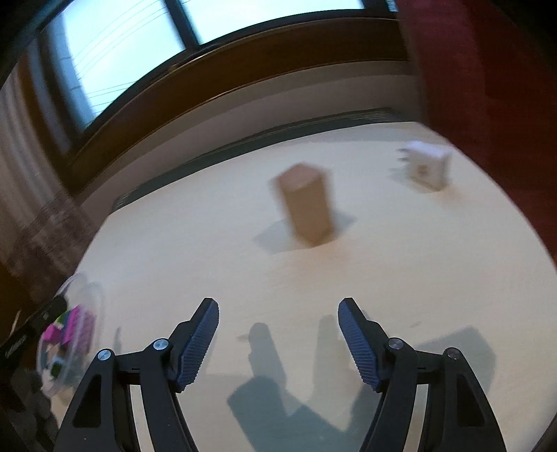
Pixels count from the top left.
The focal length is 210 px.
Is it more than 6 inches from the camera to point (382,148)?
yep
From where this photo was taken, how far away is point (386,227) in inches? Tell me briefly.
6.6 inches from the camera.
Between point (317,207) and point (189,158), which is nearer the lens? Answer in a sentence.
That would be point (317,207).
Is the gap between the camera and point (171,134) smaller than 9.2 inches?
nope
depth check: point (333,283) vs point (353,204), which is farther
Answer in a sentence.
Point (353,204) is more distant.
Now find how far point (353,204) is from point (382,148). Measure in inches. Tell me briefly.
Looks like 5.1 inches.
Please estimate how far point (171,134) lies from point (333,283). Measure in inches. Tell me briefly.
Best guess: 20.0 inches.
